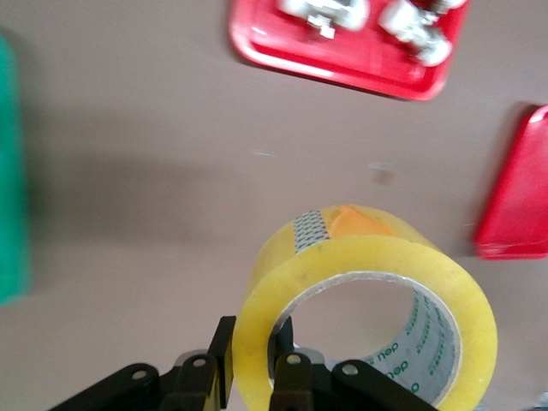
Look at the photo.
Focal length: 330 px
**Tell me which of the spot at pixel (416, 378) and the tape located at (363, 317) sits nearer to the lens.**
For the spot at pixel (416, 378) versus the tape located at (363, 317), closer to the camera is the spot at pixel (416, 378).

**depth of the spot at pixel (500, 366)**
The range from the camera to the spot at pixel (500, 366) is 97.7 centimeters.

**Find the distance between the red tray located at (518, 196) and the camera.**
The distance from the camera to the red tray located at (518, 196) is 71.3 centimeters.

**does the spot at pixel (254, 383) exceed 6 centimeters in distance from the camera
(Y/N)**
Y

**which of the spot at pixel (214, 398) and the spot at pixel (247, 348) does the camera see from farther away**
For the spot at pixel (214, 398) versus the spot at pixel (247, 348), the deeper object is the spot at pixel (247, 348).

**Estimate the distance from the camera to the spot at pixel (482, 162).**
The range from the camera to the spot at pixel (482, 162) is 65.3 centimeters.

**is the camera less than 90 centimeters away from the spot at pixel (95, 303)
(Y/N)**
Y

